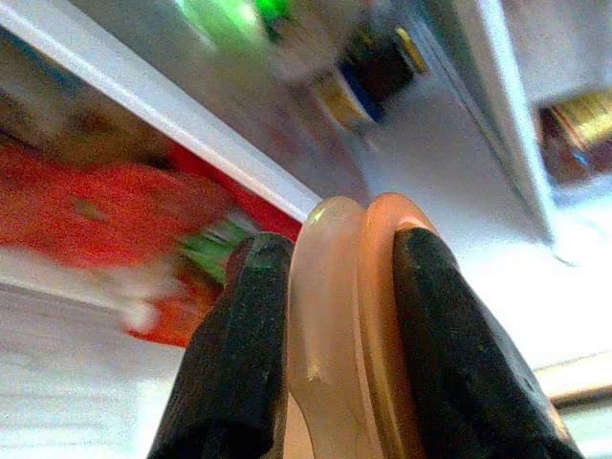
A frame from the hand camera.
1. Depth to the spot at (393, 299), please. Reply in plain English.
The distance between the lens and the spot at (393, 299) is 77 mm.
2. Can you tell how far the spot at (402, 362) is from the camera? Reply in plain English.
The estimated depth of the spot at (402, 362) from the camera is 68 mm.
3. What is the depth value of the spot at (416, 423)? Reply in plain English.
In this image, the depth of the spot at (416, 423) is roughly 61 mm.
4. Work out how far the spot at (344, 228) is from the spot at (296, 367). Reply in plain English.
As the crow flies, the spot at (344, 228) to the spot at (296, 367) is 37 mm.
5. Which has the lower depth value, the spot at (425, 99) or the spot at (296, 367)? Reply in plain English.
Out of the spot at (425, 99) and the spot at (296, 367), closest to the camera is the spot at (296, 367).
